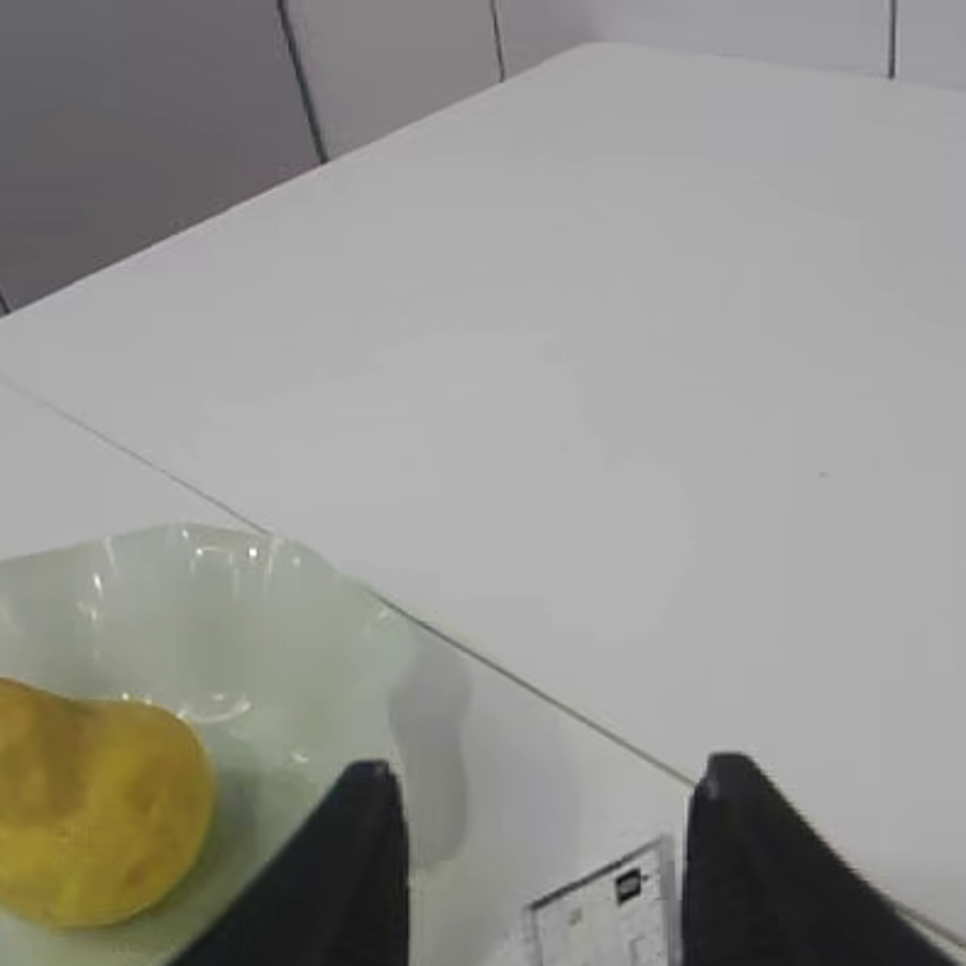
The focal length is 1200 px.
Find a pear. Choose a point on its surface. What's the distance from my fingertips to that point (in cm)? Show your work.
Where the fingertips would meet: at (536, 791), depth ≈ 12.1 cm
Pear: at (77, 793), depth ≈ 35.6 cm
Ahead = object depth - fingertip depth = 35.6 - 12.1 = 23.5 cm
Right of the fingertips ≈ -13.8 cm
Down from the fingertips ≈ 4.9 cm
Distance = √(ahead² + right² + down²) = √(23.5² + (-13.8)² + 4.9²) = 27.7 cm
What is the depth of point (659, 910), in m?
0.20
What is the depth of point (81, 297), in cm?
79.1
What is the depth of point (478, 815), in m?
0.40
